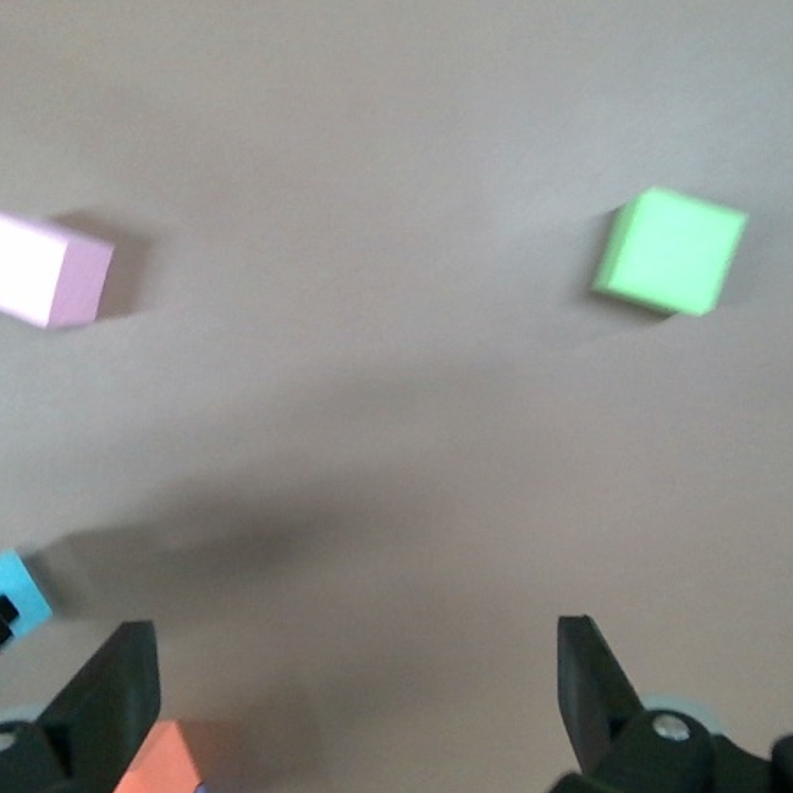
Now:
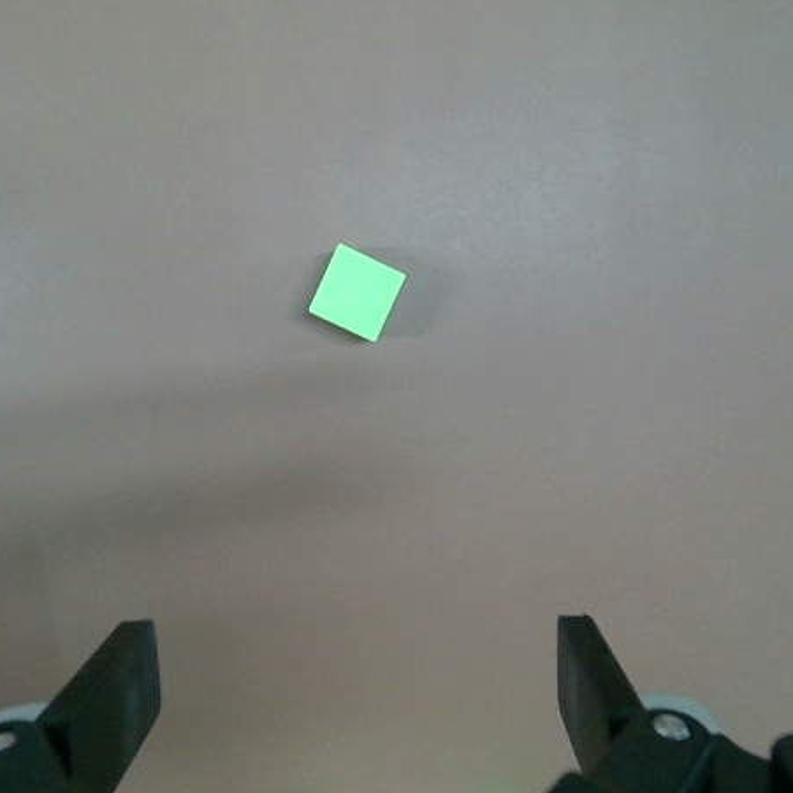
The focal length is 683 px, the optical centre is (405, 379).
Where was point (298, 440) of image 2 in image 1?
[590, 455]
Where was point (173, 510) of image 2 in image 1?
[440, 557]
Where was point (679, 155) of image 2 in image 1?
out of view
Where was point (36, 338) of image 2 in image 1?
[261, 366]
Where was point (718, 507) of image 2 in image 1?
out of view
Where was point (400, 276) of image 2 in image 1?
[737, 221]
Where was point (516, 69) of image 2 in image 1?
out of view
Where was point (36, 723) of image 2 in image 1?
on the gripper
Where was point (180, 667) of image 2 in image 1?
[464, 746]
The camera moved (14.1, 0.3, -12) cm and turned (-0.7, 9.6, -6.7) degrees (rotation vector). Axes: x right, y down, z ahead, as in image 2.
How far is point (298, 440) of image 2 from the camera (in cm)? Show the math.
Same point in image 1: (590, 455)
Lens distortion: small
Without the rotation = (590, 455) rotated by (0.7, -9.6, 6.7) degrees = (462, 458)
Disparity in x = 462 − 298 = 164 px
Pixels from centre = 462 − 405 = 57 px
Depth = (focal length × move right − pixels from centre × move ahead) ÷ disparity = (683 × 14.1 − 57 × (-12)) ÷ 164 = (9630.3 − (-684)) ÷ 164 = 10314.3 ÷ 164 = 62.9 cm
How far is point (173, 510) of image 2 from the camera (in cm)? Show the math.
Same point in image 1: (440, 557)
Lens distortion: small
Without the rotation = (440, 557) rotated by (0.7, -9.6, 6.7) degrees = (305, 546)
Disparity in x = 305 − 173 = 132 px
Pixels from centre = 305 − 405 = -100 px
Depth = (focal length × move right − pixels from centre × move ahead) ÷ disparity = (683 × 14.1 − (-100) × (-12)) ÷ 132 = (9630.3 − 1200) ÷ 132 = 8430.3 ÷ 132 = 63.9 cm
